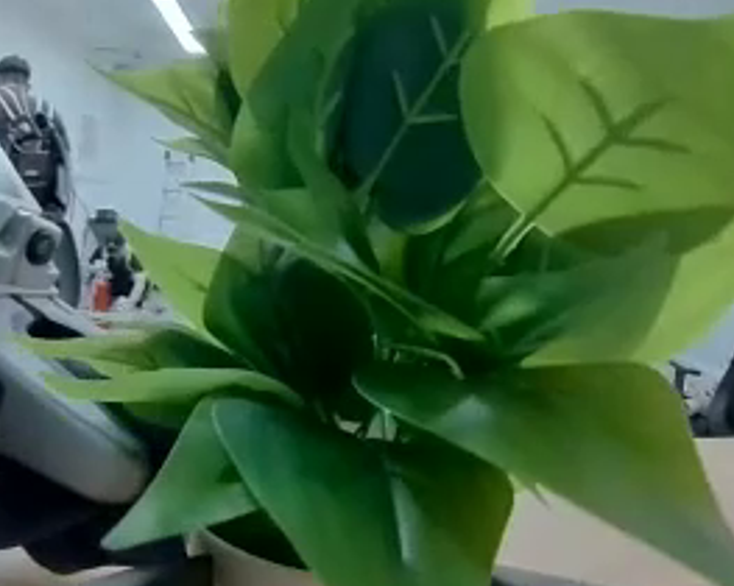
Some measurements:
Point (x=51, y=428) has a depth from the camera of 11.3 cm.
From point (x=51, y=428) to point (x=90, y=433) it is 1.3 cm.
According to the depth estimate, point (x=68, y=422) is 11.6 cm from the camera.
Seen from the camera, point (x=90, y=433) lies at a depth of 11.9 cm.
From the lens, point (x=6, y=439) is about 10.8 cm away.
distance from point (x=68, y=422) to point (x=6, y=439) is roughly 2.5 cm
